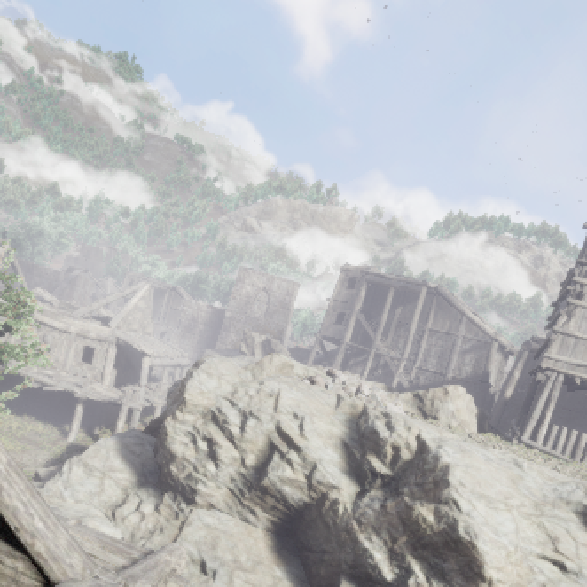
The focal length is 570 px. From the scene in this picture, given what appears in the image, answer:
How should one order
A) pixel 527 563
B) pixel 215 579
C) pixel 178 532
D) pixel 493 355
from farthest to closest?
pixel 493 355 > pixel 178 532 > pixel 215 579 > pixel 527 563

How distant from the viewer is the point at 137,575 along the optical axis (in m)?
5.31

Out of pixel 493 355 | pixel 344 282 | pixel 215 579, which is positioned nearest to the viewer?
pixel 215 579

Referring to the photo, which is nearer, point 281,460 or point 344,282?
point 281,460

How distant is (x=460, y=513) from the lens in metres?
11.1

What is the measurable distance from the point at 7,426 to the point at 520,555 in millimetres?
23275

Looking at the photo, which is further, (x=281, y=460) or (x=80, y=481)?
(x=80, y=481)

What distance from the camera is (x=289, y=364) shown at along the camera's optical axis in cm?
1760

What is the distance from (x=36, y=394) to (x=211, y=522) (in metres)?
19.0

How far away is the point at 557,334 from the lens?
19.9 metres

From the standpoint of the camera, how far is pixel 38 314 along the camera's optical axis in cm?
2972

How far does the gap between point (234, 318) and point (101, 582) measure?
167ft

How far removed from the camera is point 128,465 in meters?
16.3

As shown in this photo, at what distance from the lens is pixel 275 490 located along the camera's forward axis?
13674 mm

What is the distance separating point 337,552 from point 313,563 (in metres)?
0.98

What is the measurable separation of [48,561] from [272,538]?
33.3 feet

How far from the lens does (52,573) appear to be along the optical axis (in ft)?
15.1

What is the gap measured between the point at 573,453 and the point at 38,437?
22380 mm

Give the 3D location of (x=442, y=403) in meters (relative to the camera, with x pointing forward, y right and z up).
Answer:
(18.96, 4.88, -3.77)

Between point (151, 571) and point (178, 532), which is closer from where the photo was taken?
point (151, 571)

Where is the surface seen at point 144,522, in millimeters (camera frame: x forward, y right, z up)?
(14327, -4010, -6186)

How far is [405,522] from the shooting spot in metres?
11.6

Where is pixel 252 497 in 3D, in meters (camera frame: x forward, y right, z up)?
(14.02, -1.07, -5.30)
